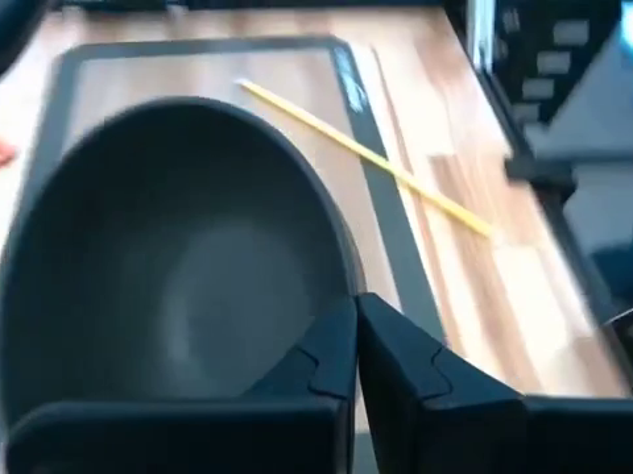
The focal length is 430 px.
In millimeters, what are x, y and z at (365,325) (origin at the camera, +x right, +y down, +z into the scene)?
(10, 18, 87)

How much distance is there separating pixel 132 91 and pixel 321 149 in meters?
0.188

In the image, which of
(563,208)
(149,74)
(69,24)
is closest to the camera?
(563,208)

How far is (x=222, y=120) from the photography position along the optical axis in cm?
14.3

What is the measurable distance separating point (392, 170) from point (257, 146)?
227 millimetres

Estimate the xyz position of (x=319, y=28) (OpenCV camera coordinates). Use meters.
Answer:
(0.004, -0.229, 0.467)

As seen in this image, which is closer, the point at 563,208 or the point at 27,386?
the point at 27,386

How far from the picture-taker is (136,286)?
167 millimetres

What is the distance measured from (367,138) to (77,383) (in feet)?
0.973

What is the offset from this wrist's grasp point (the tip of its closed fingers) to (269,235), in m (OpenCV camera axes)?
(-0.028, -0.021, 0.049)

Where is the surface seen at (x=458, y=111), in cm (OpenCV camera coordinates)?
(13.5, -12.0, 40.6)

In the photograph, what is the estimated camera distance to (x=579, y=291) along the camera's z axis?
0.998 feet

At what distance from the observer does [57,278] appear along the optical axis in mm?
155

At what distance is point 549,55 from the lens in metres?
0.477

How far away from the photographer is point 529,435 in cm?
3.5

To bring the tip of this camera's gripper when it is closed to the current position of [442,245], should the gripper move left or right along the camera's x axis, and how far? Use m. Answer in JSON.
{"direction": "right", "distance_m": 0.084}

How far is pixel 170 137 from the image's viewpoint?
0.495ft

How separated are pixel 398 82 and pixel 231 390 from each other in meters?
0.361

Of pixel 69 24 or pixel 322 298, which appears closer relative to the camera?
pixel 322 298

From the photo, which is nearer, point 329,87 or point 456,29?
point 329,87

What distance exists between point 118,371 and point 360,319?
112mm

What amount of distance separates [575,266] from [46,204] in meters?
0.334

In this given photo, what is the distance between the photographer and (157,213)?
165 mm

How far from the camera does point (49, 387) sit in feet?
0.473

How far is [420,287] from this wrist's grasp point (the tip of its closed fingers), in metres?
0.202

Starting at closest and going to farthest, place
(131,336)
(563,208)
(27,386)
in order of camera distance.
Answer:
(27,386), (131,336), (563,208)

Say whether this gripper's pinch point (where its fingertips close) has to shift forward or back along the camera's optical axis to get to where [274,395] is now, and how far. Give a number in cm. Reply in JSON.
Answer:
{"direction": "back", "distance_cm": 5.1}
